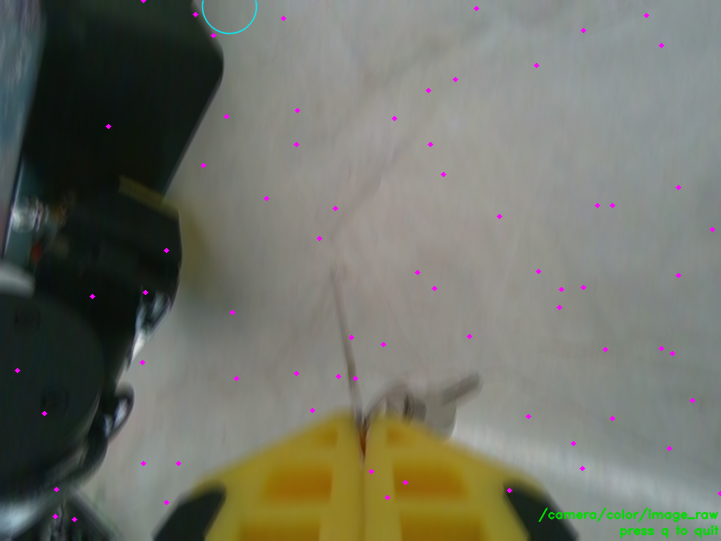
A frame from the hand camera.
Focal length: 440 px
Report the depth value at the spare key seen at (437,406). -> 113 millimeters
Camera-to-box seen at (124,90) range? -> 214 millimeters
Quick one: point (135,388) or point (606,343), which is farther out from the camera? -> point (135,388)
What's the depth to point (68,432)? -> 115 millimeters
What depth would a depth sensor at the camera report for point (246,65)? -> 231 millimeters
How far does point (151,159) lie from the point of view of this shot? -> 258 millimeters
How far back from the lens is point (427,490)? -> 71 millimeters
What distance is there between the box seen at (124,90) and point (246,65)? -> 61 millimeters
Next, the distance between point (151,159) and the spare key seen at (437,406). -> 225 millimeters
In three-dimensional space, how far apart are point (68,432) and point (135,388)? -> 282 millimeters
